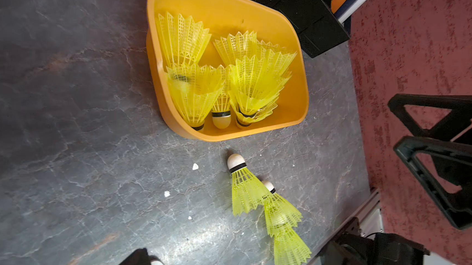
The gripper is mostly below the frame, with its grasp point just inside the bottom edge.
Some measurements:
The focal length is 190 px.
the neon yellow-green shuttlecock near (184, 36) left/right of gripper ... left
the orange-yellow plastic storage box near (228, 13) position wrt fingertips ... left by 0.013 m / up by 0.131 m / forward by 0.242 m
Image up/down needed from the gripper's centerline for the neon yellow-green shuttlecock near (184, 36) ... up
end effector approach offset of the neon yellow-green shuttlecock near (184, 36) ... 0.174 m
